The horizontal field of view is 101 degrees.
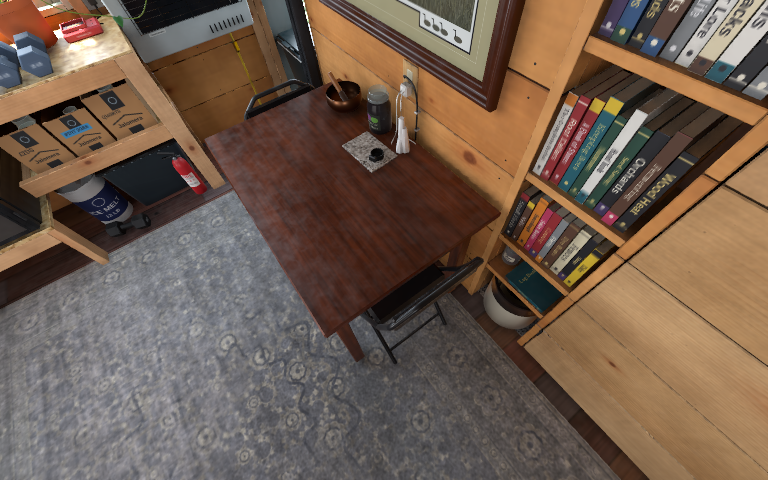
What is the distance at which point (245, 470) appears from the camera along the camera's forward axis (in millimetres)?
1360

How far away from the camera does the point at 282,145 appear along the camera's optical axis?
132.7 cm

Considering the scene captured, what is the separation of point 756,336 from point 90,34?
271.4 cm

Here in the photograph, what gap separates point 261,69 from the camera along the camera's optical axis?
2420mm

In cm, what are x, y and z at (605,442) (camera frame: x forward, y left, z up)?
(133.8, -93.5, -85.5)

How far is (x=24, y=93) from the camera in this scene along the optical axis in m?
1.392

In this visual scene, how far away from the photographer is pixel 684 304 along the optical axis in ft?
2.465

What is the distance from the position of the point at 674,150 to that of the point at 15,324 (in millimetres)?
2968

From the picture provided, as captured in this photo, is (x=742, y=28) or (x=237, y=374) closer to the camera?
(x=742, y=28)

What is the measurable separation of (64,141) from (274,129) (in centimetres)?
117.8

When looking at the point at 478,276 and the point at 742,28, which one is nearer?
the point at 742,28

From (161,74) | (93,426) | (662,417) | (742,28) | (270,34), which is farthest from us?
(270,34)

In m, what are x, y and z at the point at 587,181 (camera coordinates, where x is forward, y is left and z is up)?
(0.807, -0.518, 0.149)

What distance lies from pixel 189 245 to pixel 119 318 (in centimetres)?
52.9

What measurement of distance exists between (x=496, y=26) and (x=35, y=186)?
226.2cm

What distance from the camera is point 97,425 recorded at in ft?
4.888

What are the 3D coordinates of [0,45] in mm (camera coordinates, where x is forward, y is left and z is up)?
(1403, 1697, 861)

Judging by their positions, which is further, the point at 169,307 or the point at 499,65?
the point at 169,307

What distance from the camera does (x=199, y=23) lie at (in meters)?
1.874

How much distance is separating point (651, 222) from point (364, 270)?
729 millimetres

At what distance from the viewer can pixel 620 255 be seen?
0.820 metres

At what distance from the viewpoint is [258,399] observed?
1506 millimetres

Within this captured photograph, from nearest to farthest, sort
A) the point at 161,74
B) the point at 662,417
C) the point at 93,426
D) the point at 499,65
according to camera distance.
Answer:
the point at 499,65, the point at 662,417, the point at 93,426, the point at 161,74
